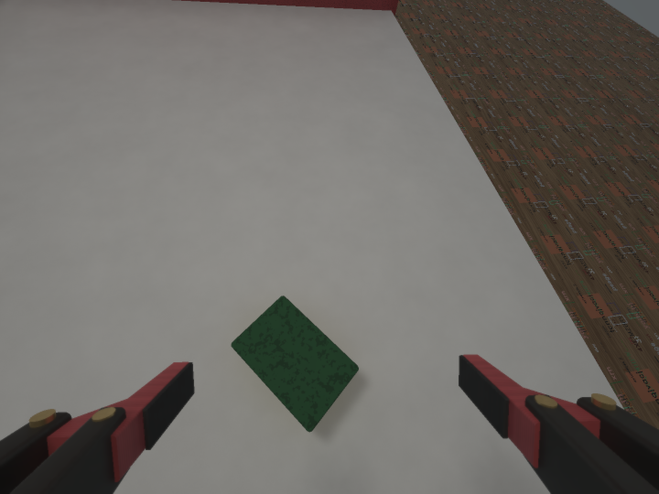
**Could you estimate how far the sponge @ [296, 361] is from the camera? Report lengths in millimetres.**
210

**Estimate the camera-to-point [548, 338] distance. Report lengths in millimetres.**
268

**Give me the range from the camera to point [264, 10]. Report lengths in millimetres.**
574

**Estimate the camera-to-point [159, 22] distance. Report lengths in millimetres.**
510

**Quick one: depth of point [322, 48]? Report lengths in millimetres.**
516

